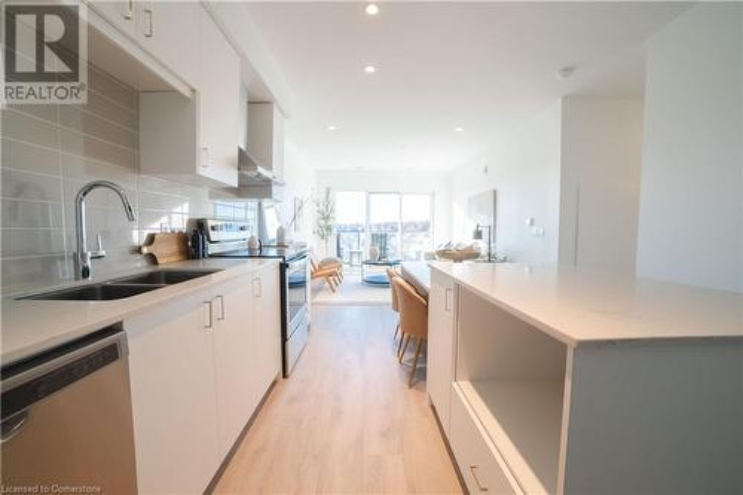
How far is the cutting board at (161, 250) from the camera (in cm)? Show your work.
Opposite edges: (140, 247), (188, 247)
Actual size ≈ 30.2 cm
Apparent size = 188 − 140 = 48 px
Focal length ≈ 300 px
Depth = focal length × actual size ÷ apparent size = 300 × 30.2 ÷ 48 = 188.8 cm
